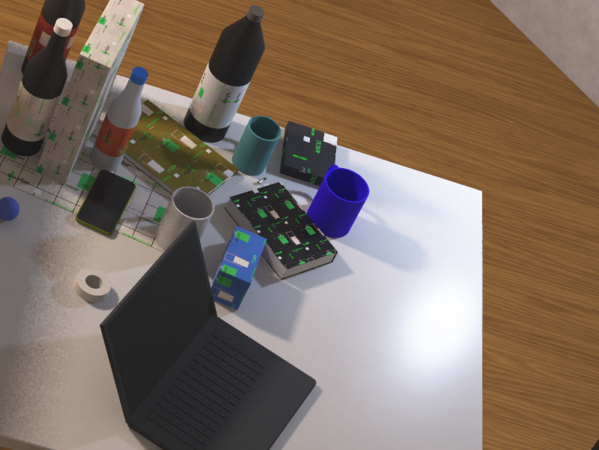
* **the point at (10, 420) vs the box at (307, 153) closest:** The point at (10, 420).
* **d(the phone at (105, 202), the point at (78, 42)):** 1.77m.
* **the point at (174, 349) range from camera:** 3.56m.
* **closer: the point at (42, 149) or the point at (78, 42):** The point at (42, 149).
